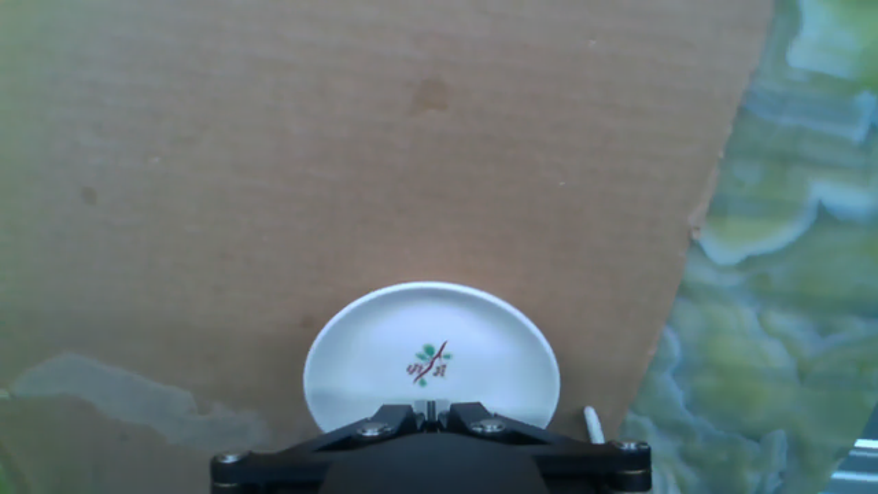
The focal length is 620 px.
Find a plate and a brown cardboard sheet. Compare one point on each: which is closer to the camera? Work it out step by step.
Plate: at (428, 342), depth: about 24.9 cm
Brown cardboard sheet: at (276, 155), depth: about 22.1 cm
Comparison: 22.1 < 24.9
Answer: brown cardboard sheet
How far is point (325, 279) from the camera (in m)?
0.247
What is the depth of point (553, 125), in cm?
21.3
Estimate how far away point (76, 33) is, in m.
0.202
